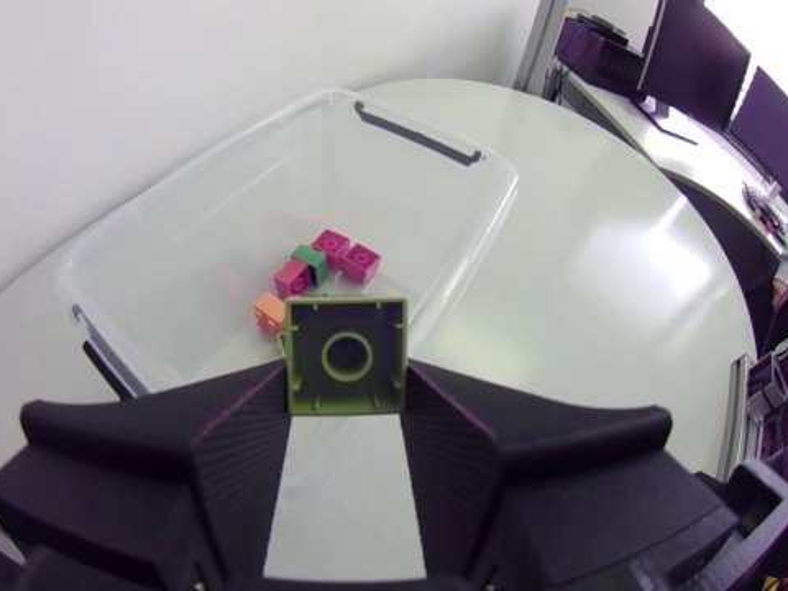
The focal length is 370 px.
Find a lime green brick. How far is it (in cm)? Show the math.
Pixel: (347, 348)
Edge pixels: (284, 355), (406, 355)
Size in pixels = 406 − 284 = 122 px
Real size ≈ 3.3 cm
Distance = focal length × real size / size in pixels = 370 × 3.3 / 122 = 10.0 cm
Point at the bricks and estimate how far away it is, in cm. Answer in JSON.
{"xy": [317, 270], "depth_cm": 36.7}
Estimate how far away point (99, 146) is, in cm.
38.3
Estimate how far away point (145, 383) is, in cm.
14.5
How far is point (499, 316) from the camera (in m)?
0.385
